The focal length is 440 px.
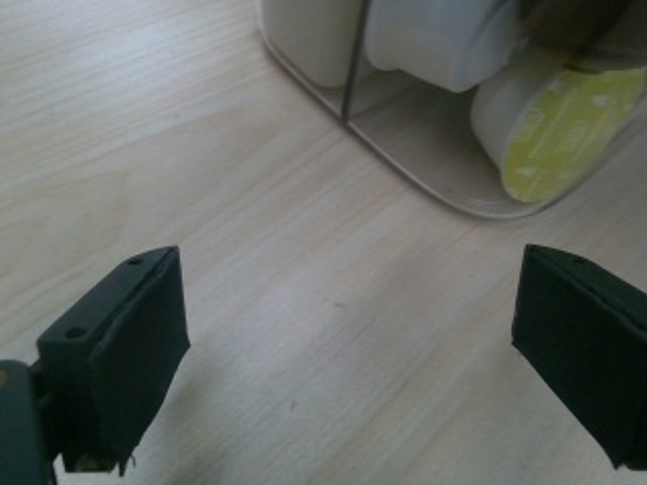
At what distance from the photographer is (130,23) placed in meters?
0.183

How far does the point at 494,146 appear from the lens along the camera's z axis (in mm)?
141

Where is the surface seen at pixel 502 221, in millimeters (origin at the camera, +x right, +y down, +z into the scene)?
(62, -7, 155)

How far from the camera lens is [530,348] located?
85 mm

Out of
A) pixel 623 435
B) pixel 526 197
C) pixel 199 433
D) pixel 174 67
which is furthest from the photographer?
pixel 174 67

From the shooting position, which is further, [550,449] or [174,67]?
[174,67]

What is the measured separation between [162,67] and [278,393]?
13.4cm

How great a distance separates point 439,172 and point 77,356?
0.427 feet

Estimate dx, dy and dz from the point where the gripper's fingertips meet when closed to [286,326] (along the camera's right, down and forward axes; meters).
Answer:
(-0.016, 0.016, 0.011)

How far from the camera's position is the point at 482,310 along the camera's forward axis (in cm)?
13.6

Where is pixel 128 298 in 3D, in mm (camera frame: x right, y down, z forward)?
(-33, 9, 73)

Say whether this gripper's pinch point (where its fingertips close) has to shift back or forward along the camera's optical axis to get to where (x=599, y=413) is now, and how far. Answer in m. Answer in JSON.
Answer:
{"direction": "back", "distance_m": 0.047}

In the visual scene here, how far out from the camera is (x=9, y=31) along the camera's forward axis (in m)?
0.172

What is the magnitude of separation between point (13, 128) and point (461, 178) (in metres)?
0.158

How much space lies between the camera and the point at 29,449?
4.8 centimetres

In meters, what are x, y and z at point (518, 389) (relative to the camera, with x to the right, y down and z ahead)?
(0.055, 0.041, 0.124)

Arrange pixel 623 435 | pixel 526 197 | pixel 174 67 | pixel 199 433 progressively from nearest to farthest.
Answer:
pixel 623 435, pixel 199 433, pixel 526 197, pixel 174 67

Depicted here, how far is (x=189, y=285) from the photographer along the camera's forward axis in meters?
0.127

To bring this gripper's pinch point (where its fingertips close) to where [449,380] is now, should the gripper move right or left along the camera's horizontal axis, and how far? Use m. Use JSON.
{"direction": "right", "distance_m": 0.030}

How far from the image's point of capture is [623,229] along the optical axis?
6.30 inches

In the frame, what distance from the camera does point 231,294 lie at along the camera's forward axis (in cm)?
12.8

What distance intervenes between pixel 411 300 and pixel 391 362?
2.1 cm

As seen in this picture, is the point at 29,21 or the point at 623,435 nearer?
the point at 623,435

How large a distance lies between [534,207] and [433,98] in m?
0.058

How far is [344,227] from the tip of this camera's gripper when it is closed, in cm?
3.4

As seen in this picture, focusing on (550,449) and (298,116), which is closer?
(550,449)
